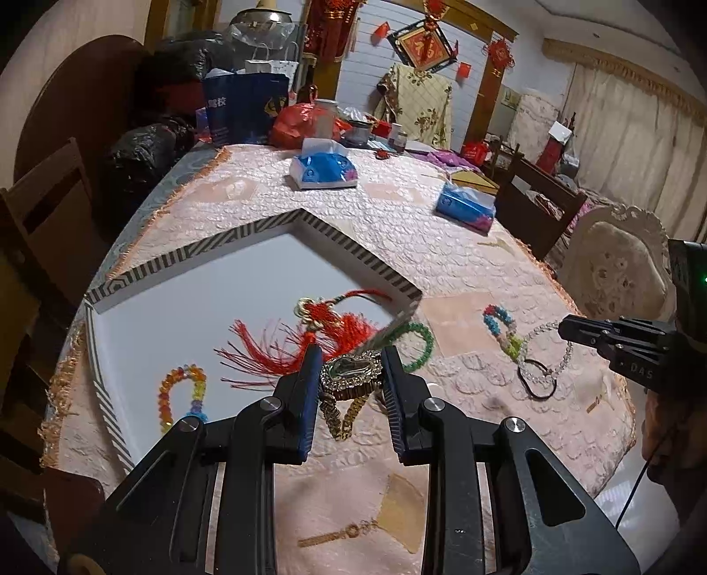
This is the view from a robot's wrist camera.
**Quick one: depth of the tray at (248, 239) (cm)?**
Approx. 35.0 cm.

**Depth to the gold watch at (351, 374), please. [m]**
Approx. 0.114 m.

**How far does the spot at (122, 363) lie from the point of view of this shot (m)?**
Approx. 0.194 m.

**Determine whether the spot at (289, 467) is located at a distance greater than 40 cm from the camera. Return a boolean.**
False

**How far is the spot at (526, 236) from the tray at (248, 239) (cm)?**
Approx. 101.3 cm.

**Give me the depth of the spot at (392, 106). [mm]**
Approx. 2397 mm.

